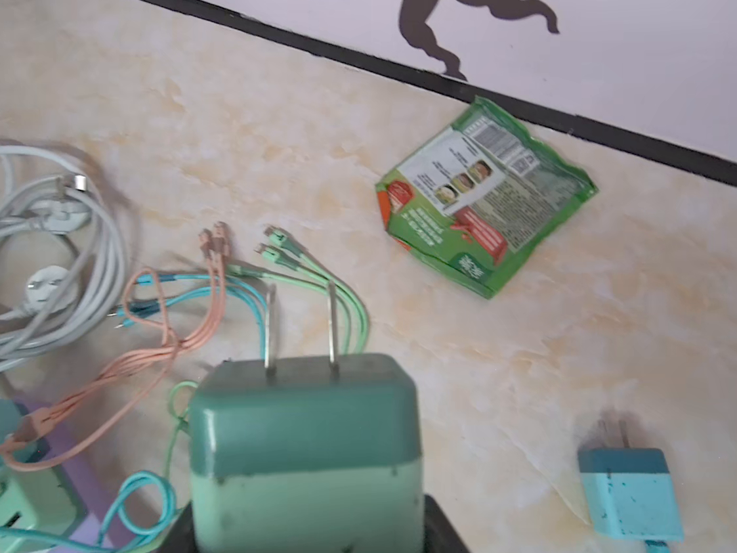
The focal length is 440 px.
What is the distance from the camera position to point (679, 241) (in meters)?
0.37

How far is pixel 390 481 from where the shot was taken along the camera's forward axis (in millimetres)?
76

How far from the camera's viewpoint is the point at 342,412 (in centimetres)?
7.5

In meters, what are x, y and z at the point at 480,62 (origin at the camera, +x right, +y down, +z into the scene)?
(0.102, -0.190, 0.432)

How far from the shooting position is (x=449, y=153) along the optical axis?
1.268ft

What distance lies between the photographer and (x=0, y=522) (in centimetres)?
20.9

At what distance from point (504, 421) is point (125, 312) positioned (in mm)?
287

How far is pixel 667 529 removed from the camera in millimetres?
271

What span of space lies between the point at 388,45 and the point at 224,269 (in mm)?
278

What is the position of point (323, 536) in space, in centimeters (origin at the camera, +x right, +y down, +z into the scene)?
(-0.8, 4.1, 7.5)

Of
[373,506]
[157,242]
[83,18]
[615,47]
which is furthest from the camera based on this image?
[83,18]

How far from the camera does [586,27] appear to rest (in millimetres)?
382

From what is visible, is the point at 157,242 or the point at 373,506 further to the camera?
the point at 157,242

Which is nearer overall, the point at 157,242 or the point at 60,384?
the point at 60,384

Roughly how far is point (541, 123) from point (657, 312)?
185 mm

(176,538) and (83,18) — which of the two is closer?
(176,538)

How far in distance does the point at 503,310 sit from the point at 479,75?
22.8cm

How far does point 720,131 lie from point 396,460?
0.46 m

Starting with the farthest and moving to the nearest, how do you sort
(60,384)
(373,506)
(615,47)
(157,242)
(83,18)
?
(83,18), (615,47), (157,242), (60,384), (373,506)

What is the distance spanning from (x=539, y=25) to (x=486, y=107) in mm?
73

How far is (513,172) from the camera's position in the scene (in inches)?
14.67

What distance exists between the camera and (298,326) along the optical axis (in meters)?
0.33

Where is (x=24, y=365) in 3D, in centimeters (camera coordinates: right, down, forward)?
(-27.1, 6.6, 31.5)
